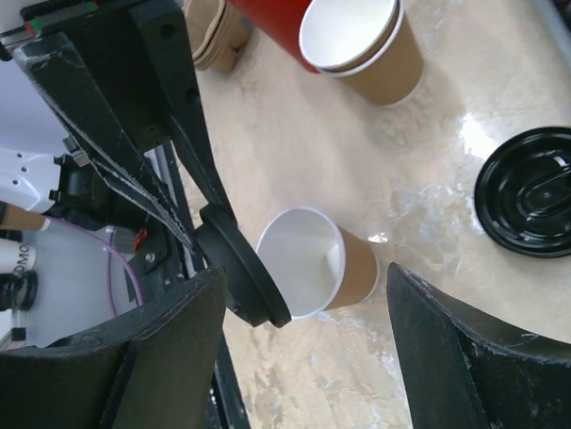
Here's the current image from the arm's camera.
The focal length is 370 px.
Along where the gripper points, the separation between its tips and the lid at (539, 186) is 108 mm.
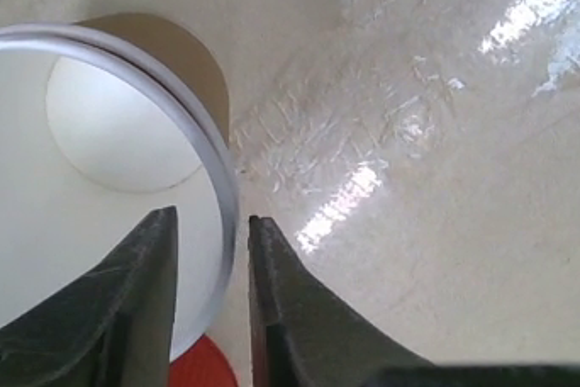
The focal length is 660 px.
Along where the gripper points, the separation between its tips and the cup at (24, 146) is 47 mm.
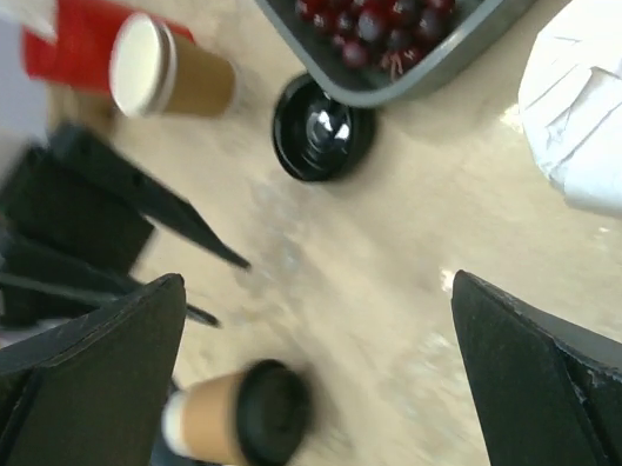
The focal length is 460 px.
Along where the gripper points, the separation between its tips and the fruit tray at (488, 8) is 172 mm.
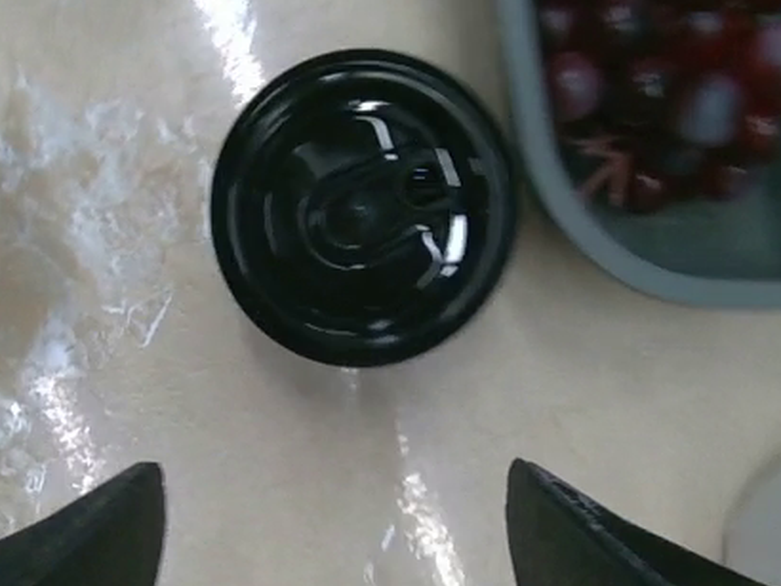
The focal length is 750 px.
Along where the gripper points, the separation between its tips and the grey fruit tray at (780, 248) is 131 mm.
